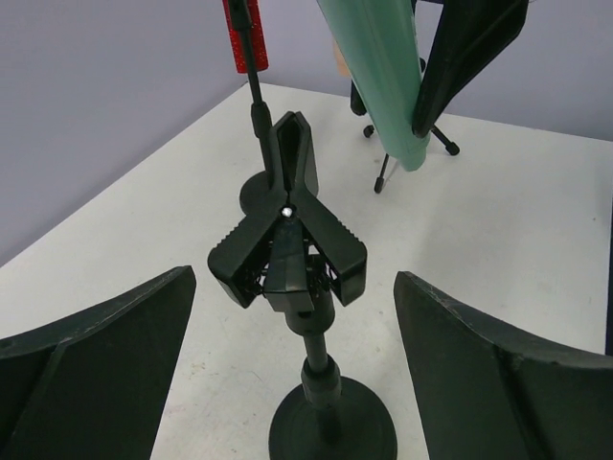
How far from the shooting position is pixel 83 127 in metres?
0.580

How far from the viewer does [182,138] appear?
27.82 inches

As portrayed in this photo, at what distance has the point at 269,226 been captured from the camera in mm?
127

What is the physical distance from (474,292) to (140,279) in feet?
1.320

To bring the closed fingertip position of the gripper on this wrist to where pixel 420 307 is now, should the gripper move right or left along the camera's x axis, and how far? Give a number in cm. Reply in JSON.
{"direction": "right", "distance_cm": 4.1}

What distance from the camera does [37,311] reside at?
0.456m

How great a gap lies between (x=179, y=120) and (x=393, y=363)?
61.6 cm

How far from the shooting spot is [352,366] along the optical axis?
14.63 inches

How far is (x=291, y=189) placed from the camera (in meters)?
0.137

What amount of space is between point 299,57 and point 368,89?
708mm

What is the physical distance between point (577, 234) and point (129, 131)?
0.693m

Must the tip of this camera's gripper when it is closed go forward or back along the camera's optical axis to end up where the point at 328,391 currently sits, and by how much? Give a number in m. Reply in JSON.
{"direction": "forward", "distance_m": 0.077}

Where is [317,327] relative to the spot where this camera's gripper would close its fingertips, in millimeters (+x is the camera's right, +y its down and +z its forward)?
(11, 25, 23)

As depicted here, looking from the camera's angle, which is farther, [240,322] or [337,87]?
[337,87]

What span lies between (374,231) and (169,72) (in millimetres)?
492

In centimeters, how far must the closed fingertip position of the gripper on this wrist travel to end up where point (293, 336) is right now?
26.8

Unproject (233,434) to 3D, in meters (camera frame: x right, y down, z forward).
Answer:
(-0.065, 0.181, 0.338)

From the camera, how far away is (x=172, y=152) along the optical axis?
67.5 cm

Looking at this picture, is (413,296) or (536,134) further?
(536,134)

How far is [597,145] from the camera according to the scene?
57.1 cm

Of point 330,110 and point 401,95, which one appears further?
point 330,110

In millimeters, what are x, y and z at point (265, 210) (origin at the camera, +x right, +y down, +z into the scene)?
(-13, -8, 131)

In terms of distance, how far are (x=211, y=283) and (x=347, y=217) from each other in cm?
20.0

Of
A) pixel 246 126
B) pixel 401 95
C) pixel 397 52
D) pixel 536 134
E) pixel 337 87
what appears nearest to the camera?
pixel 397 52

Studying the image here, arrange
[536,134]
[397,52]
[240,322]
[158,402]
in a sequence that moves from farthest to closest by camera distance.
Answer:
[536,134], [240,322], [397,52], [158,402]

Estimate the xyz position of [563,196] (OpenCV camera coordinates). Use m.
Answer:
(0.350, -0.050, 0.503)

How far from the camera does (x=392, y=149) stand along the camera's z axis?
0.739ft
